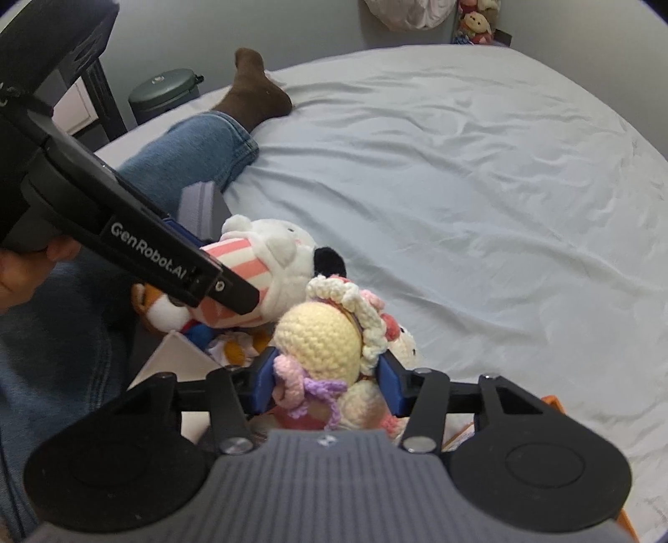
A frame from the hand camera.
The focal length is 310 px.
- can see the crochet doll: Yes.
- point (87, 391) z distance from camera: 18 centimetres.
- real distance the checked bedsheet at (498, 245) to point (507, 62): Checked bedsheet not found.
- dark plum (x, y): Not in frame.
